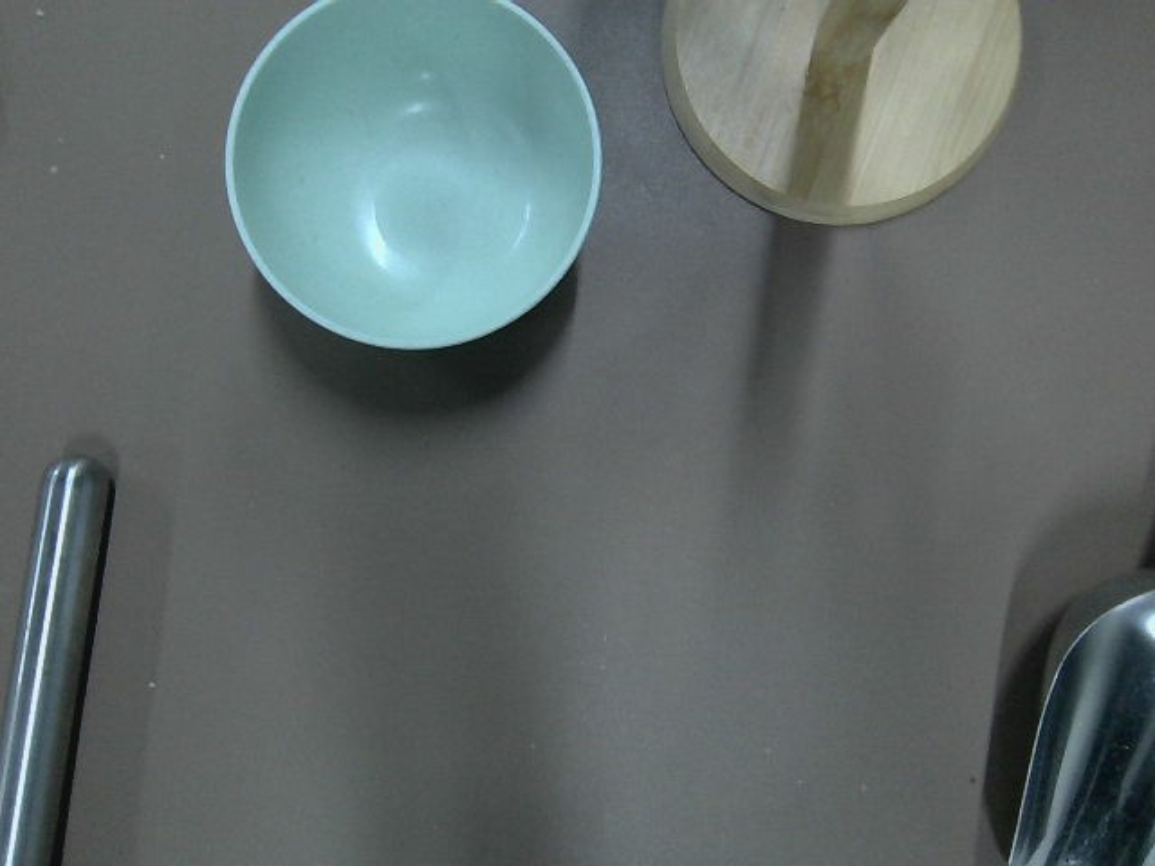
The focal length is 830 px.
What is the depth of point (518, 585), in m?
0.351
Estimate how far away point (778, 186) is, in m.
0.342
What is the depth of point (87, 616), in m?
0.345
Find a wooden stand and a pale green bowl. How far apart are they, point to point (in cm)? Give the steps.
Wooden stand: at (840, 112), depth ≈ 34.2 cm
Pale green bowl: at (415, 145), depth ≈ 34.3 cm
Gap across the image ≈ 17.5 cm
Depth gap = 34.3 - 34.2 = 0.1 cm
Distance = √(gap across the image² + depth gap²) = √(17.5² + 0.1²) = 17.5 cm
